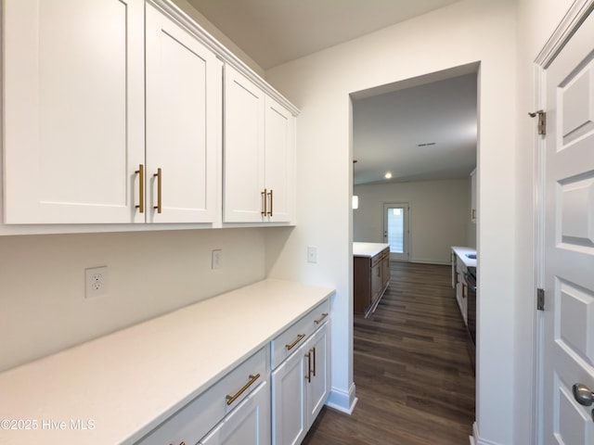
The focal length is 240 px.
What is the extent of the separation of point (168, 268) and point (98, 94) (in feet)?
2.86

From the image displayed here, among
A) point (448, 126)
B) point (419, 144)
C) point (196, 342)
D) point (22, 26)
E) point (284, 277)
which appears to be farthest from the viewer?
point (419, 144)

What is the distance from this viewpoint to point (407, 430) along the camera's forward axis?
5.31ft

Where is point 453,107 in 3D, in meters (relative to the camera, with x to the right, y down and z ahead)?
(1.77, -1.31, 2.77)

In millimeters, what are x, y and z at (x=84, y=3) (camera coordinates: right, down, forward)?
(-672, -695, 774)

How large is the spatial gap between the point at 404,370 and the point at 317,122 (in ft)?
7.66

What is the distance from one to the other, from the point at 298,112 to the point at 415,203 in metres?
6.95

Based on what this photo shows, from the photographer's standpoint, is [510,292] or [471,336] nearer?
[510,292]

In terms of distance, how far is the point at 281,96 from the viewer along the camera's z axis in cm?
169

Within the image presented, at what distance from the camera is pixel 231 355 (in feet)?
3.00

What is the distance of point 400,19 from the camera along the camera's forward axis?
1556mm

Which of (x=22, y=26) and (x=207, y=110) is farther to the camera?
(x=207, y=110)

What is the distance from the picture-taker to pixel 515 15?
1322mm

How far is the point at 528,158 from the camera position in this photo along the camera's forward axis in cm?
114

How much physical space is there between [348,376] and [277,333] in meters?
1.02

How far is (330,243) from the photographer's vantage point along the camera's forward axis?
5.93 ft

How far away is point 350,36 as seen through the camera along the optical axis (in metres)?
1.71

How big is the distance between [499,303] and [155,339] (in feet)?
5.82

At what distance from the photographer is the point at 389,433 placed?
62.7 inches

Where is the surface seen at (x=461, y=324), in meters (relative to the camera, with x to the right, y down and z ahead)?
(2.19, 1.36, 3.25)

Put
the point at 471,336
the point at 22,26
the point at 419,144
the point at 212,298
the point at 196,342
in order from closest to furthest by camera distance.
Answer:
1. the point at 22,26
2. the point at 196,342
3. the point at 212,298
4. the point at 471,336
5. the point at 419,144

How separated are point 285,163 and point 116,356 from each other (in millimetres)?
1420

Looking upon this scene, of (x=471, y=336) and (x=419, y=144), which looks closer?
(x=471, y=336)
